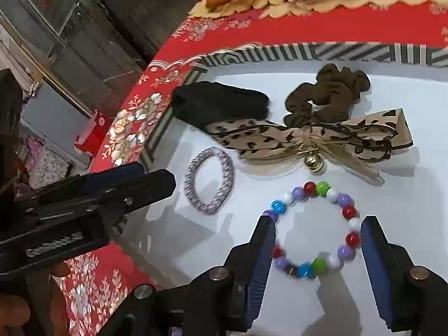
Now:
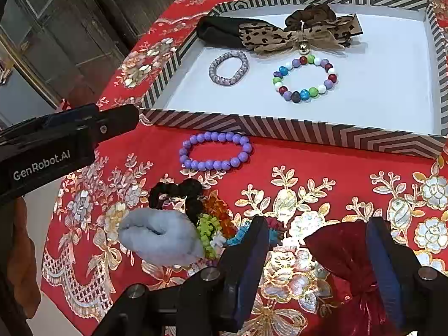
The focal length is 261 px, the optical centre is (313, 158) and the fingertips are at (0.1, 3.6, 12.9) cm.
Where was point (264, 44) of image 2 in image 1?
[251, 151]
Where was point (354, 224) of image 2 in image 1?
out of view
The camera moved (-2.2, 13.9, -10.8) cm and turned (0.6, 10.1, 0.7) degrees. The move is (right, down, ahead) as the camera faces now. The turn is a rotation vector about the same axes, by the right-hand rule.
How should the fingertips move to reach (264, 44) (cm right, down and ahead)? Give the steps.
Same point in image 1: (251, 151)
Lens distortion: too large to triangulate
Estimated depth ≈ 30.0 cm
Right of the camera ≈ -6.2 cm
Down from the camera ≈ -14.2 cm
From the fingertips = (right, down, depth) − fingertips = (-6.2, -14.2, 30.0) − (0.1, 3.6, 12.9) = (-6.3, -17.8, 17.1) cm
Between the fingers? no
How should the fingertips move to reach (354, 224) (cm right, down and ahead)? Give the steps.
Same point in image 1: out of view, so can't triangulate
Estimated depth ≈ 18.9 cm
Right of the camera ≈ 3.1 cm
Down from the camera ≈ 5.0 cm
From the fingertips = (right, down, depth) − fingertips = (3.1, 5.0, 18.9) − (0.1, 3.6, 12.9) = (3.0, 1.4, 6.0) cm
Between the fingers? no
